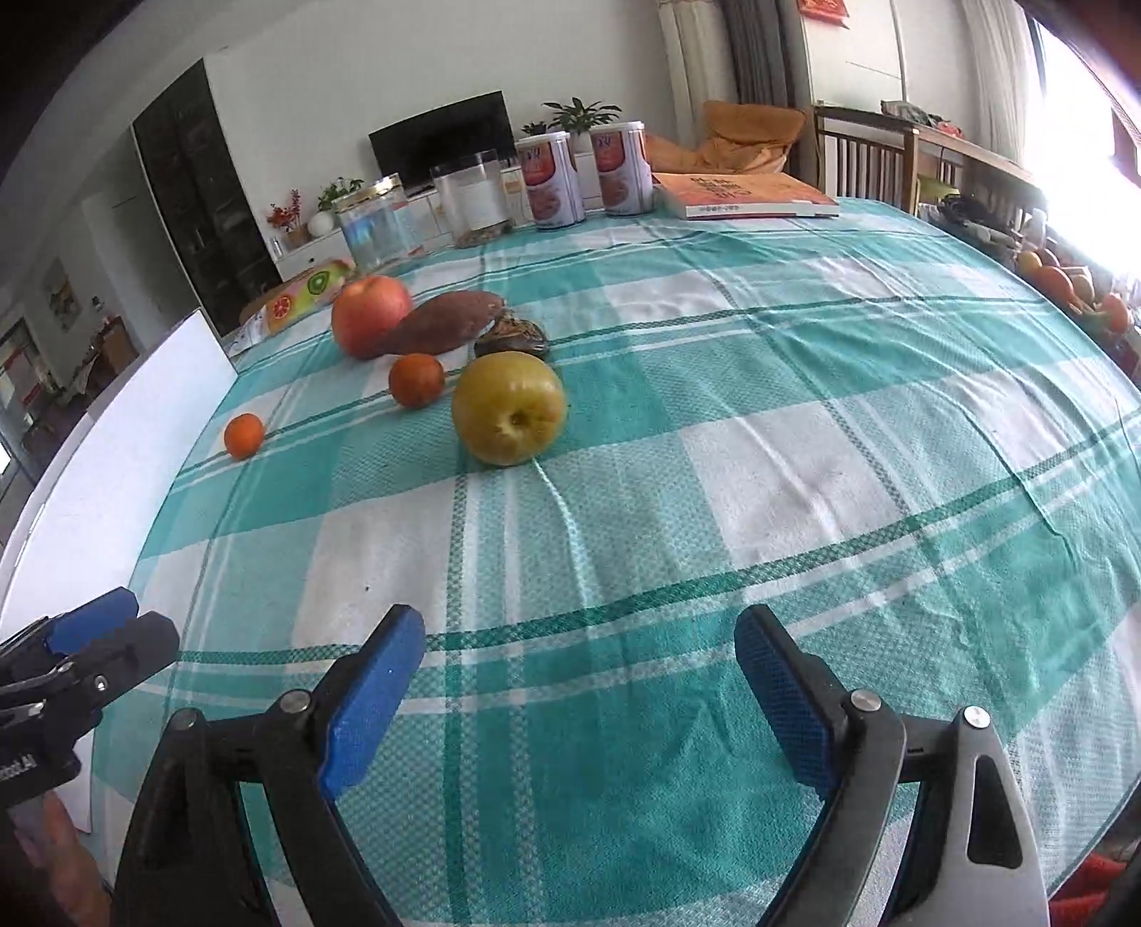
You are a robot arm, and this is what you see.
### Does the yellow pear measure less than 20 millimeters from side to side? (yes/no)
No.

